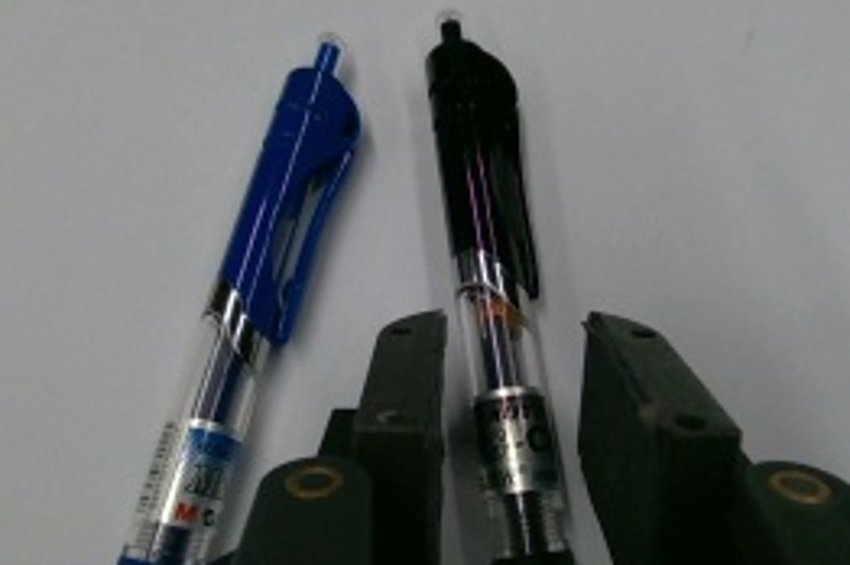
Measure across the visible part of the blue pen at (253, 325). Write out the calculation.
Actual size ≈ 1.4 cm
Edges: (205, 309), (288, 338)
Size in pixels = √((288 - 205)² + (338 - 309)²) = 88 px
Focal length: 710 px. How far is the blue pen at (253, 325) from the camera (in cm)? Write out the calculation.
Distance = focal length × actual size / size in pixels = 710 × 1.4 / 88 = 11.3 cm
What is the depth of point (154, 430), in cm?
11.4
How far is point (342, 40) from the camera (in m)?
0.137
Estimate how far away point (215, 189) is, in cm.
12.9
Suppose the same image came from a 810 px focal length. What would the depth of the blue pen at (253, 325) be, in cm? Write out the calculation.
Distance = focal length × actual size / size in pixels = 810 × 1.4 / 88 = 12.9 cm
